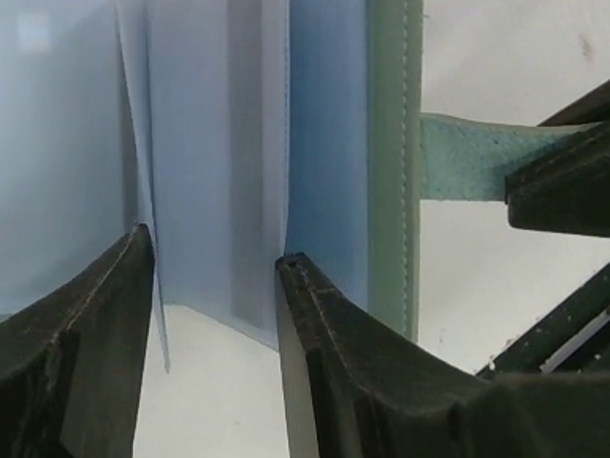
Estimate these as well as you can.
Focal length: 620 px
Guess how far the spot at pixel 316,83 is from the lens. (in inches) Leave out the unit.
5.6

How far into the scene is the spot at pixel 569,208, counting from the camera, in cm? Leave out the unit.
13.1

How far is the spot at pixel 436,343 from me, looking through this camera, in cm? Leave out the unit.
24.6

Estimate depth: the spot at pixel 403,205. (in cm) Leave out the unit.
14.6

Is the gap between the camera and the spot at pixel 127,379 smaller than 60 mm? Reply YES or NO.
NO

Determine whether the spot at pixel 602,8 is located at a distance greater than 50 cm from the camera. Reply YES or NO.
NO

